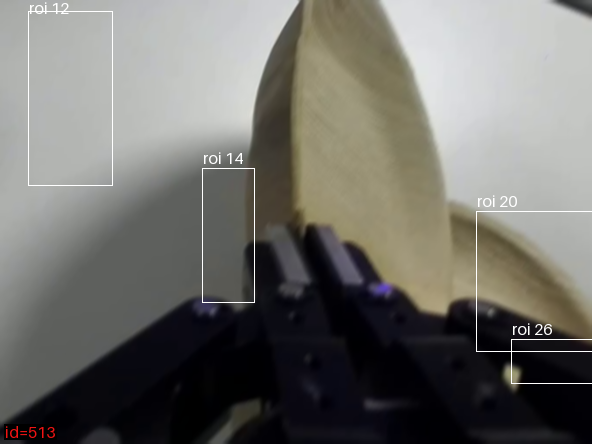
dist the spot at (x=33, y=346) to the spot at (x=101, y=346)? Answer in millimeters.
Roughly 36 mm in a straight line.

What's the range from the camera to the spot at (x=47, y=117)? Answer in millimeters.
The spot at (x=47, y=117) sits about 328 mm away.

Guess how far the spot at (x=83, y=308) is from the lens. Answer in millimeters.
I'd say 314 mm.

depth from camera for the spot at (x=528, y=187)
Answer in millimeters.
444 mm from the camera.

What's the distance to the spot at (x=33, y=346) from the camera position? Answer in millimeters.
300 mm, roughly.

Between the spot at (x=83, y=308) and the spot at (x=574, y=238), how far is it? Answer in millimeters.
approx 330 mm

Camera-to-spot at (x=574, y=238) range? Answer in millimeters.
447 mm.

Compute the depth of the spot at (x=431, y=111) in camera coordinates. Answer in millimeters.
Looks like 428 mm.

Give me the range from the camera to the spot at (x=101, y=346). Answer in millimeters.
It's about 314 mm away.

